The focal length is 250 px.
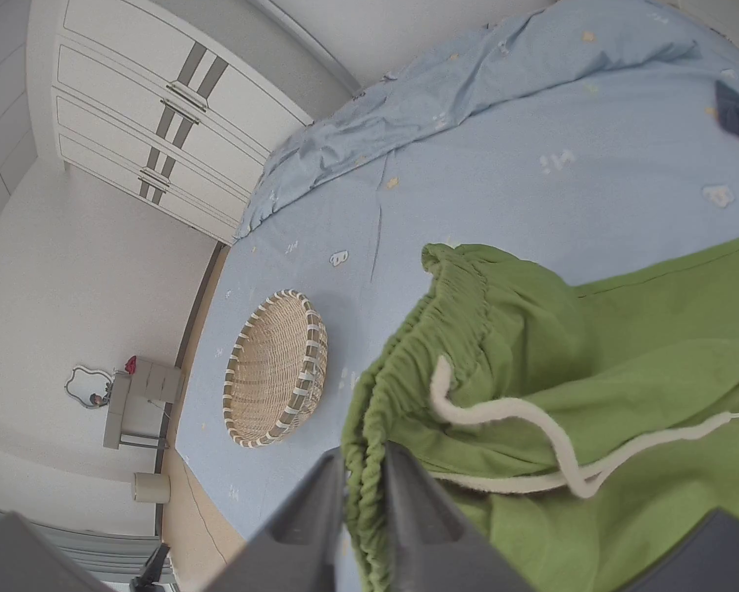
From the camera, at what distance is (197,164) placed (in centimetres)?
130.0

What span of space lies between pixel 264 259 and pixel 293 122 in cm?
79.4

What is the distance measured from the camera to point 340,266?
0.494m

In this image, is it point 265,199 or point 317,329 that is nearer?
point 317,329

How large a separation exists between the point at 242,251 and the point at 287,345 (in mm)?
629

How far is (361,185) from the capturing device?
22.77 inches

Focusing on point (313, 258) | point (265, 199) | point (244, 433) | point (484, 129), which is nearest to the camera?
point (244, 433)

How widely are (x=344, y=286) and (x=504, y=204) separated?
294 millimetres

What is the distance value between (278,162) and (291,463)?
1.034 m

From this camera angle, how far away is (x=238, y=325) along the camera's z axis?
67.8cm

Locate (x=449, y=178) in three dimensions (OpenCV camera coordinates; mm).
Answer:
(142, -208, 420)

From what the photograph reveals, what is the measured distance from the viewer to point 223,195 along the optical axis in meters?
1.566

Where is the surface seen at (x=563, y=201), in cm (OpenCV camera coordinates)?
(25.7, -12.8, 28.0)

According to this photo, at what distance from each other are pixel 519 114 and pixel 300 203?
2.057 ft

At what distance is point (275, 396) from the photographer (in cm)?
44.3

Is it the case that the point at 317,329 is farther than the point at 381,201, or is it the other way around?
the point at 381,201

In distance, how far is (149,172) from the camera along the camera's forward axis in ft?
4.322

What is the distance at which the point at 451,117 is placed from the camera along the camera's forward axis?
1.514 feet

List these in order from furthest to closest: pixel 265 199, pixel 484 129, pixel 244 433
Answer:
pixel 265 199 → pixel 484 129 → pixel 244 433

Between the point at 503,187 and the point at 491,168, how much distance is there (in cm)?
5.3

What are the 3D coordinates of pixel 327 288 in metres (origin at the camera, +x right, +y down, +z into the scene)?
(-0.082, -0.015, 0.488)

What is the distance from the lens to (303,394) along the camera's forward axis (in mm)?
314
